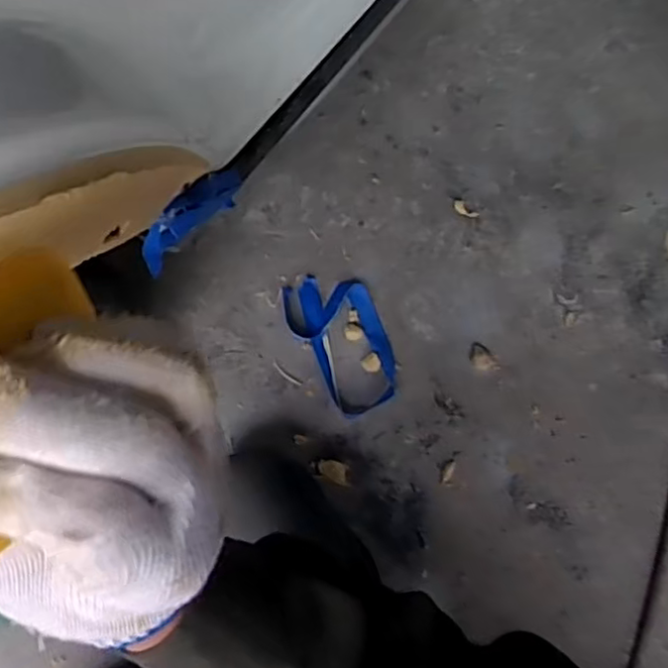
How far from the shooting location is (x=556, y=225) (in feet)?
2.87

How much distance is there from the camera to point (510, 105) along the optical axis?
2.928 ft

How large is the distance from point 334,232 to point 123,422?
707 mm

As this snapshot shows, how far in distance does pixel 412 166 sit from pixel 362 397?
320 mm

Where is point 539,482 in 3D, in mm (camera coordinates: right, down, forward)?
(267, 192, 850)

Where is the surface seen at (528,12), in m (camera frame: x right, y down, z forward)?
(0.271, -0.447, 0.910)

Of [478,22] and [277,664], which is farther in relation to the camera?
[478,22]

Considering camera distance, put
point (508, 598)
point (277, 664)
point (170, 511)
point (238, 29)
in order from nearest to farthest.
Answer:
point (170, 511)
point (277, 664)
point (238, 29)
point (508, 598)

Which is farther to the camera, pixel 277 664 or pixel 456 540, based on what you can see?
pixel 456 540

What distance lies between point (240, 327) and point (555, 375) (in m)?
0.42

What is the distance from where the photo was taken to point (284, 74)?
1.734ft

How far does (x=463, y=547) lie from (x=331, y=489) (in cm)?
18.9

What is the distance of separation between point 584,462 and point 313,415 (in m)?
0.36

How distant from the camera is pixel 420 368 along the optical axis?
85.2cm

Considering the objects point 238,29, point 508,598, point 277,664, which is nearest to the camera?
point 277,664

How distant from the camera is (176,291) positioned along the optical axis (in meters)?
0.84

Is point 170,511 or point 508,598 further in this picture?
point 508,598

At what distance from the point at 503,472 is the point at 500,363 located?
14.1cm

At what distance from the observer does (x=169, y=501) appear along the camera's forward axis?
0.19 m

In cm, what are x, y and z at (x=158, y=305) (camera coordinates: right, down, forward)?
(-22.4, -3.6, 83.5)

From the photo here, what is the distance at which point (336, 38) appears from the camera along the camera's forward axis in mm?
548

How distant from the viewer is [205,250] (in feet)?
2.73

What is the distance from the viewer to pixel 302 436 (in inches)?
32.69
